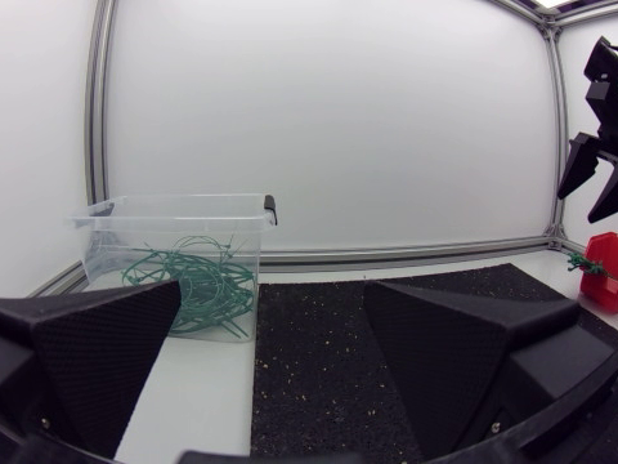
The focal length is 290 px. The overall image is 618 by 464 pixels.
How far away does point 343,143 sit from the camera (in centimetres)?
60.0

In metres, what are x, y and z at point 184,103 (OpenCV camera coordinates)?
(-0.255, -0.267, 0.527)

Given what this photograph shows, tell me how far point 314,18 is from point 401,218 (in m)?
0.494

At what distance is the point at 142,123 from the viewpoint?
0.522 meters

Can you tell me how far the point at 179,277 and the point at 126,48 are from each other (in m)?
0.548

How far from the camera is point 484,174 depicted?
0.676 meters

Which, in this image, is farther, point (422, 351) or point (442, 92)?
point (442, 92)

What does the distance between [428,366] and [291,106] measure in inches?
22.81

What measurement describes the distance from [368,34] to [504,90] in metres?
0.434

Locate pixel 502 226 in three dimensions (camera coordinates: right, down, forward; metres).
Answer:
(0.576, -0.005, 0.728)

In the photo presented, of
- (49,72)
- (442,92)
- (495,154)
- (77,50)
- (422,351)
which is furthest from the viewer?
(495,154)

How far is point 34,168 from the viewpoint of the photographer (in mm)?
326

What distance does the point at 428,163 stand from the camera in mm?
641

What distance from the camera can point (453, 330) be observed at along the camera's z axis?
59 millimetres

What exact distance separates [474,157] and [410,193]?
0.220 metres

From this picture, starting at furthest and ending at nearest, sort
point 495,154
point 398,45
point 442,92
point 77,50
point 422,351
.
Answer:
point 495,154 > point 442,92 > point 398,45 > point 77,50 > point 422,351

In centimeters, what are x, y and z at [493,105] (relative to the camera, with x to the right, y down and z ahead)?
(51.9, -32.7, 62.9)

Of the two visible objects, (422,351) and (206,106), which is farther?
(206,106)

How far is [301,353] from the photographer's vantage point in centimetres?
33.3

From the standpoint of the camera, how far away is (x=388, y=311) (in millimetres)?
91

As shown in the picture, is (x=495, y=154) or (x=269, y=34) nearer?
(x=269, y=34)

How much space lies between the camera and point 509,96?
62.9 centimetres

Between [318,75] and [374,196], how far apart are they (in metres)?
0.290
